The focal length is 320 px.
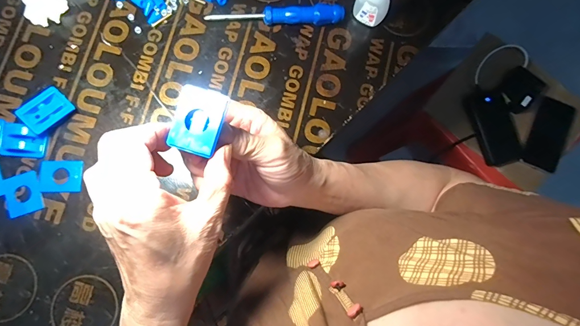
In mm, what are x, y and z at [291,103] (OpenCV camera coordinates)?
(1, -65, 357)

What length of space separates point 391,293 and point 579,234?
127mm

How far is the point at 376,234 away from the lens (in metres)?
0.28

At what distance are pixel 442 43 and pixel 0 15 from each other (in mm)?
1187

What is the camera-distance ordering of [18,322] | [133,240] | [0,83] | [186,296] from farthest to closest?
1. [0,83]
2. [18,322]
3. [186,296]
4. [133,240]

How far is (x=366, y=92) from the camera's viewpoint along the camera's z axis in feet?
1.20

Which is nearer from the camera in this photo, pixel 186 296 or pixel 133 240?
pixel 133 240

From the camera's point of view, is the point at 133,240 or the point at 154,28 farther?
the point at 154,28

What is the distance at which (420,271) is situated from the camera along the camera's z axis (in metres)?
0.23

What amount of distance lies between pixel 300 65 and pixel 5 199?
1.111ft

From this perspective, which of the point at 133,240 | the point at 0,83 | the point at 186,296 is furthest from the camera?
the point at 0,83

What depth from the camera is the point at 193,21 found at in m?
0.37

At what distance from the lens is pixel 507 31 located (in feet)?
4.66

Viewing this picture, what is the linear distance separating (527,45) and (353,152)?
40.67 inches

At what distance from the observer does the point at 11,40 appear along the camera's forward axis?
0.35m

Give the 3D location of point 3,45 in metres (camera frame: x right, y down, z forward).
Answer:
(-0.318, -0.130, 0.344)

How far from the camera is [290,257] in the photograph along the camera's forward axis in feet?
1.05

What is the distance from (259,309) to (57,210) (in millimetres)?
229

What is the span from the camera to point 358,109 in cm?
36.3

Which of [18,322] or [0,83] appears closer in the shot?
[18,322]

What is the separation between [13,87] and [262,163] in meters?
0.30

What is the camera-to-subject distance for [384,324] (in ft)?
0.69

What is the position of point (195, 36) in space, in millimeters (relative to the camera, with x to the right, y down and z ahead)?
(-108, -144, 364)
